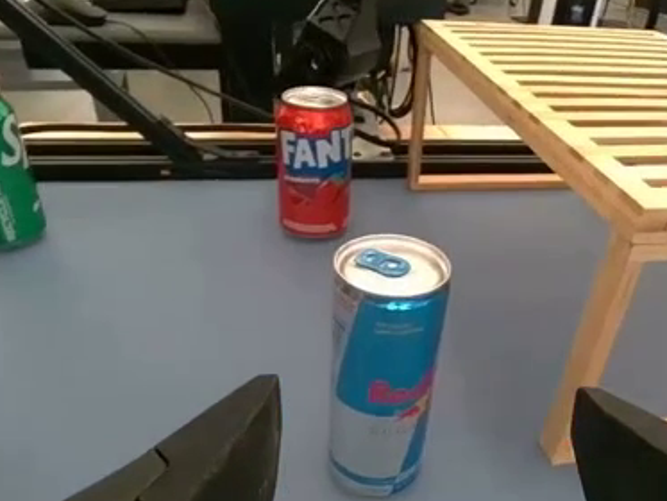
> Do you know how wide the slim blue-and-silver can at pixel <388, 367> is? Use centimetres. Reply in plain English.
To fit around the slim blue-and-silver can at pixel <388, 367>, the fingers should spread 4.8cm.
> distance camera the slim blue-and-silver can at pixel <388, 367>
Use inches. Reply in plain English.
Measured from the camera, the slim blue-and-silver can at pixel <388, 367> is 10.1in away.
